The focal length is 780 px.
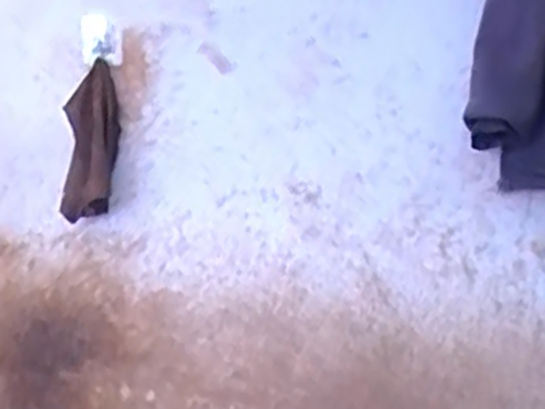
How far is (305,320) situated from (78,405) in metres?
0.515

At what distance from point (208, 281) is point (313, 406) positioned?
319mm

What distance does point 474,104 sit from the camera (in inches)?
53.93

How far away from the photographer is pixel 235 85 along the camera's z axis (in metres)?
1.481

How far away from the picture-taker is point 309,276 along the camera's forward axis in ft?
4.812

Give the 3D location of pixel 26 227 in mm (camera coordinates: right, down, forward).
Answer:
(-491, 46, 1590)

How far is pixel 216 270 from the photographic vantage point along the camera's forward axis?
1535 mm

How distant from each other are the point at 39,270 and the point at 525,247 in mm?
950

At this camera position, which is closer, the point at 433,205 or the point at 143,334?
the point at 433,205

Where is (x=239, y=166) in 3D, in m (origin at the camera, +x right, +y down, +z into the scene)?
(-0.062, -0.071, 1.479)

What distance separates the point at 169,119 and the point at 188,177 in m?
0.116

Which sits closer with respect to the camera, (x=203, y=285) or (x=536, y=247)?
(x=536, y=247)

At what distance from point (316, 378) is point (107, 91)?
0.681 meters

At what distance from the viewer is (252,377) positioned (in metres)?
1.548

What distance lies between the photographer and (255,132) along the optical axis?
148.5cm

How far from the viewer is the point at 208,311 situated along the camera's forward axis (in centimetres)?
153.4

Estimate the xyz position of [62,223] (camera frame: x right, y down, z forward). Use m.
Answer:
(-0.411, 0.037, 1.559)

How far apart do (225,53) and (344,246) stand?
0.422 m

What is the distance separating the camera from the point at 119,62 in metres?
1.499

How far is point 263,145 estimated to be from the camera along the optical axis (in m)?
1.471
